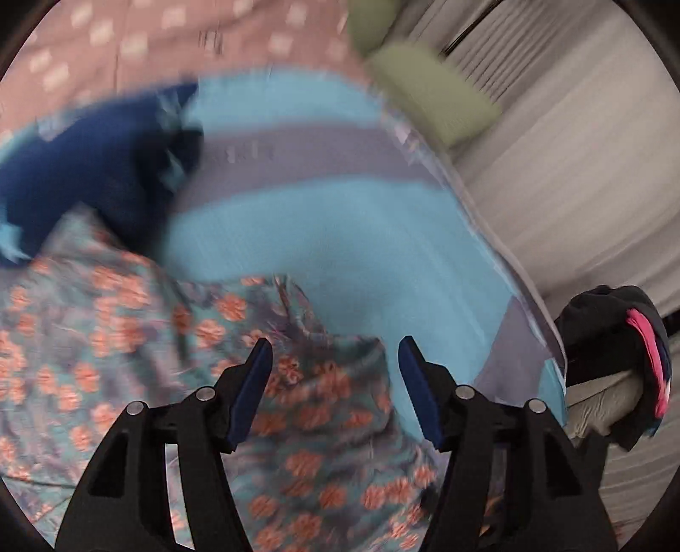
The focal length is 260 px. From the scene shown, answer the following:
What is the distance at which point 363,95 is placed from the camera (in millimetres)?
476

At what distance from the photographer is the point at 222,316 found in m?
0.147

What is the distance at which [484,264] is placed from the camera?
1.297 feet

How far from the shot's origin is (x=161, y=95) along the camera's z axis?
13.9 centimetres

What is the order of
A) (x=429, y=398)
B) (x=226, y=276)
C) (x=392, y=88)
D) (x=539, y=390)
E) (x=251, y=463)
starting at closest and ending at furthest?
(x=429, y=398), (x=251, y=463), (x=226, y=276), (x=539, y=390), (x=392, y=88)

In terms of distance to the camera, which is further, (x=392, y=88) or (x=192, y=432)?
(x=392, y=88)

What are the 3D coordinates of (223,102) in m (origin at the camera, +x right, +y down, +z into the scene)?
(-0.198, -0.307, 0.356)

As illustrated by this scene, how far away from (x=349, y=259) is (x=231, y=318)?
0.358 ft

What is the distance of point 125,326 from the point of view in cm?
10.7

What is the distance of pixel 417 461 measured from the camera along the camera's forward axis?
14.6 cm

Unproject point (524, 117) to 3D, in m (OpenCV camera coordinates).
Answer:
(0.722, -0.607, 0.665)

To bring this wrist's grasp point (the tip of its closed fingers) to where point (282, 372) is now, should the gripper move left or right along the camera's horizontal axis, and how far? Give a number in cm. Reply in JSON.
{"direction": "left", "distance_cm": 3.2}

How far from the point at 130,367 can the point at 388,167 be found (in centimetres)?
36.7

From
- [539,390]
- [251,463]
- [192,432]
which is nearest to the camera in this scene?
[192,432]

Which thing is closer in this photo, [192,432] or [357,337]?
[192,432]

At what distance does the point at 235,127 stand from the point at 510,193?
3.403 feet

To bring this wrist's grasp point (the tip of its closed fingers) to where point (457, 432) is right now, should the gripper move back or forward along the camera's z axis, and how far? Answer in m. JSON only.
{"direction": "back", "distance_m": 0.071}

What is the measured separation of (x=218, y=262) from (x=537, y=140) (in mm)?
1108

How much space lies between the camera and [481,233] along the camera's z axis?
49.7 centimetres

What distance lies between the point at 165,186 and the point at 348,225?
163mm

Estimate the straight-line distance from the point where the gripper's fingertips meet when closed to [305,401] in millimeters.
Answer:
47

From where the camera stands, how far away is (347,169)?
290mm

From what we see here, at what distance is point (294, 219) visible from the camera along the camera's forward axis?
0.214 meters

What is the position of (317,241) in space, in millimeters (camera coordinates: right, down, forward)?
(-15, -28, 214)

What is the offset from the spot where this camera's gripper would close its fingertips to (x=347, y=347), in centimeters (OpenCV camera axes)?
(0.7, 1.2, 3.5)

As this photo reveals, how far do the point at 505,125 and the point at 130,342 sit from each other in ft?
3.897
